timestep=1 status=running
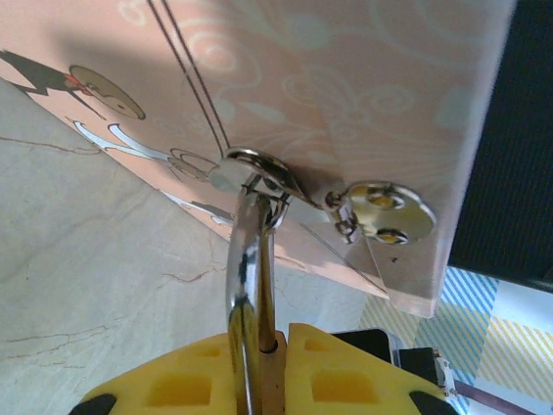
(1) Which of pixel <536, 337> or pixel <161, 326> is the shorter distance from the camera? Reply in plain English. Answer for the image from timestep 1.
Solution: Pretty sure it's pixel <161, 326>.
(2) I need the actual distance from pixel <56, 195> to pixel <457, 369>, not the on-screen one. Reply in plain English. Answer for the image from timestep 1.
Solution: Around 0.614 m, point to point.
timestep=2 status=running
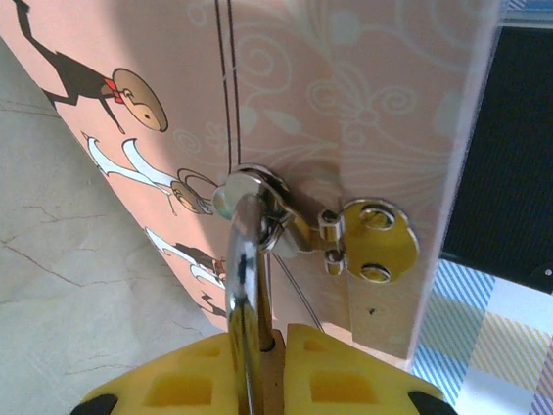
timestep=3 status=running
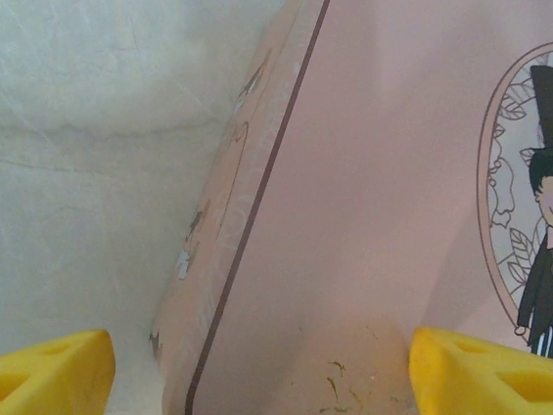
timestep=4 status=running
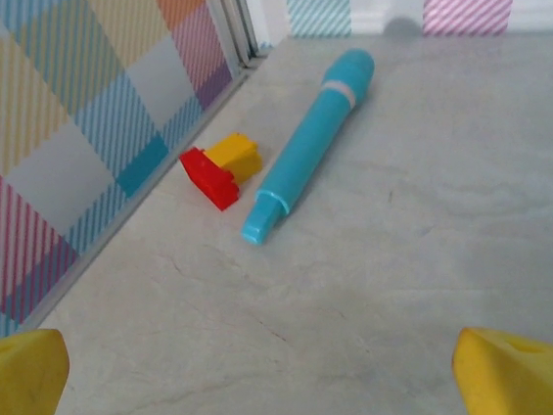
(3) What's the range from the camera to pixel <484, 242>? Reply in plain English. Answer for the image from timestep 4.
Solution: Somewhere near 0.265 m.
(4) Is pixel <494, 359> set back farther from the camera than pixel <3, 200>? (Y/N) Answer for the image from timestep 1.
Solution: Y.
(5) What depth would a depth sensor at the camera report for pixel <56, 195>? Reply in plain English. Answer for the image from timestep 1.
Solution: Pixel <56, 195> sits about 0.091 m away.
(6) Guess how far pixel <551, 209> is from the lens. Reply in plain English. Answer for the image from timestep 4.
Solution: Depth: 0.270 m.
